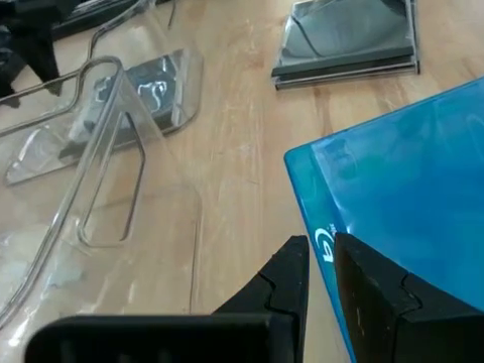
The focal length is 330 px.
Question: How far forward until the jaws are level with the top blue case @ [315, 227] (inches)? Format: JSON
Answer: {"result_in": 1.6}

